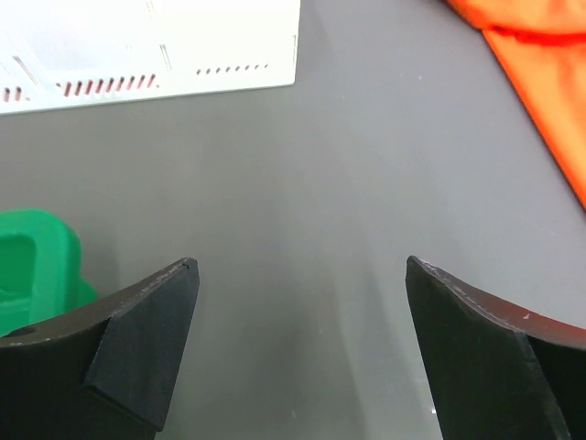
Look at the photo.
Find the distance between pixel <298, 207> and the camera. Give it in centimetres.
Pixel <298, 207> sits about 21.7 cm away.

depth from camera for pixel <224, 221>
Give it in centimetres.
Depth: 21.0 cm.

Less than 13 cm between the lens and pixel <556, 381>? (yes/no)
yes

